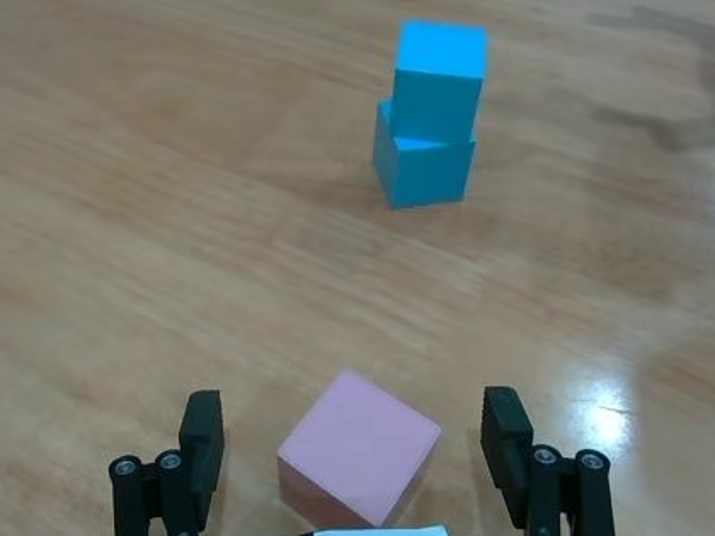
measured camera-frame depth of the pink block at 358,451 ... 163 millimeters
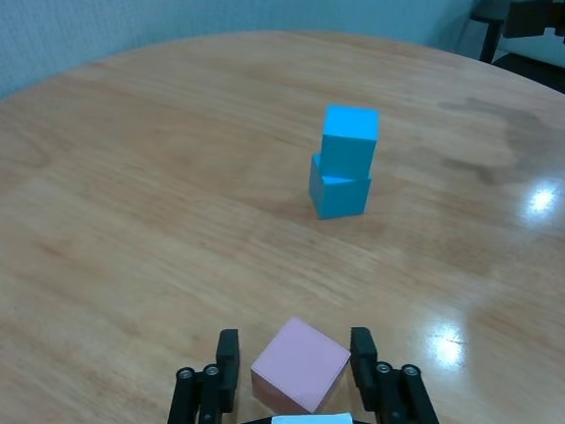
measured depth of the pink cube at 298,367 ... 160 millimeters
